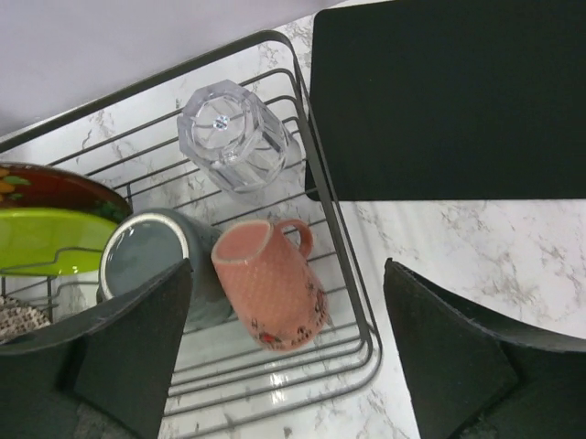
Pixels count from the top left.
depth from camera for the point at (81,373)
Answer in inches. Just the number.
2.8
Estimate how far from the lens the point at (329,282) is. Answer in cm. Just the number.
32.1
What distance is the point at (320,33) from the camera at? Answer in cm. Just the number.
38.1
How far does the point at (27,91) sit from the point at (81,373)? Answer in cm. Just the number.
47.4
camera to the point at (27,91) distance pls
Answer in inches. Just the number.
16.4
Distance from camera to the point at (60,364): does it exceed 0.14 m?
no
